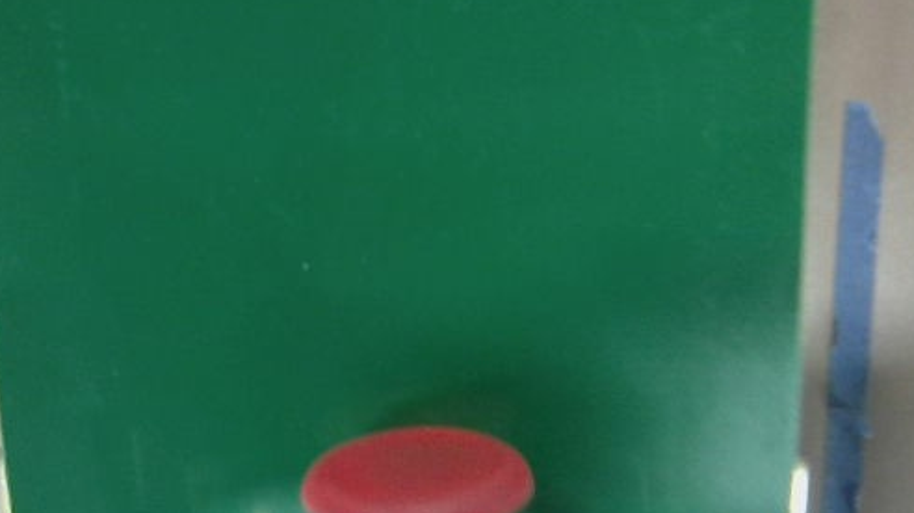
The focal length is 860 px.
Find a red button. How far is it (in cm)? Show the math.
Position in the image: (415, 487)
Edge pixels: (303, 488), (532, 488)
Size in pixels = 532 − 303 = 229 px
Real size ≈ 3.9 cm
Depth = focal length × real size / size in pixels = 860 × 3.9 / 229 = 14.6 cm
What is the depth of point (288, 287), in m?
0.16
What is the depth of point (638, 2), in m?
0.15
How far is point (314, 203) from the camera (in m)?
0.15
